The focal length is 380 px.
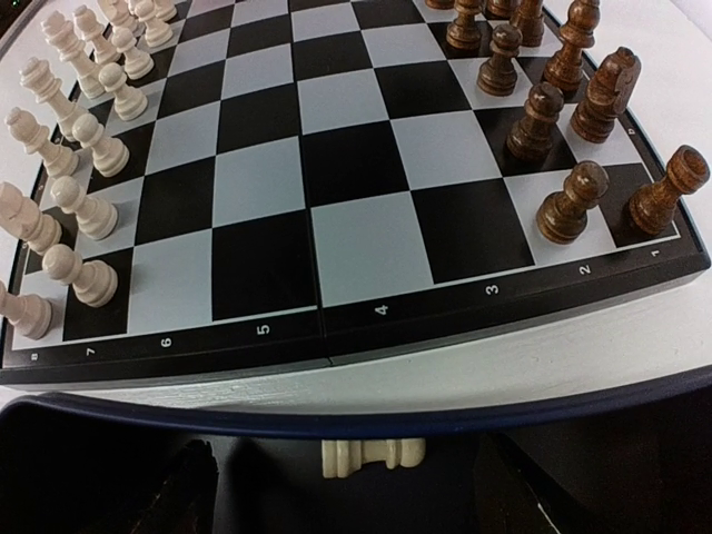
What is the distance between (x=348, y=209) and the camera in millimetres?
117

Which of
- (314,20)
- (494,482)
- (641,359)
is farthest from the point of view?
(314,20)

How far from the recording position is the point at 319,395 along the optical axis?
0.353ft

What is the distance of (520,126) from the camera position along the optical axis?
0.112 m

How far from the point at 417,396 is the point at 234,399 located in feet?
0.181

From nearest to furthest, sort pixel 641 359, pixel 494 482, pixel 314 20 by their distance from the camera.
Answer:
1. pixel 494 482
2. pixel 641 359
3. pixel 314 20

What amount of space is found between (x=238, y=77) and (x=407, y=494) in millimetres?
171

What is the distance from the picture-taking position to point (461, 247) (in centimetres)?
10.8

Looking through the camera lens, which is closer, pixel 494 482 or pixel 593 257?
pixel 494 482

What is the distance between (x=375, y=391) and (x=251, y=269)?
2.01 inches

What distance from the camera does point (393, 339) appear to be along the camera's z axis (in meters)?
0.101

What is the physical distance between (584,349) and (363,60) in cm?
13.9

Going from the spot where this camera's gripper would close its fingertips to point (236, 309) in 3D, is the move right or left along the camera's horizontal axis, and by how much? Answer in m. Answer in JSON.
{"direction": "left", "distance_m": 0.032}

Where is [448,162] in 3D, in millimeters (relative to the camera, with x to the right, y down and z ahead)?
(33, -34, 120)

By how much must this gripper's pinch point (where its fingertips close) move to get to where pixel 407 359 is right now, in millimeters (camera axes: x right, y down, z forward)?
(18, -25, 14)

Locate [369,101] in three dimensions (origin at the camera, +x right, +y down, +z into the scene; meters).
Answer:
(0.008, -0.062, 0.134)

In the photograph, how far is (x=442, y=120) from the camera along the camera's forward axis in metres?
0.127

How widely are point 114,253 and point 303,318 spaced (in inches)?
3.00

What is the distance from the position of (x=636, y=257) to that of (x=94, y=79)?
0.835 feet

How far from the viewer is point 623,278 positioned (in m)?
0.099

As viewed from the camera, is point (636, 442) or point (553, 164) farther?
point (553, 164)

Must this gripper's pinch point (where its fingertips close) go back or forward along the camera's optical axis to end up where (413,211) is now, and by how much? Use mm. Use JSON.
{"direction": "forward", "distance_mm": 21}

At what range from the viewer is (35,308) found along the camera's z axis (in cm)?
10.7

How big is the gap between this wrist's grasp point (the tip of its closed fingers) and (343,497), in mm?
14

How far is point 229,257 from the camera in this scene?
115mm

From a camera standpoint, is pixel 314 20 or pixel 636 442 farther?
pixel 314 20

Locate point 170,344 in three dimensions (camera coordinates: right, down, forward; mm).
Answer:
(-53, 23, 105)
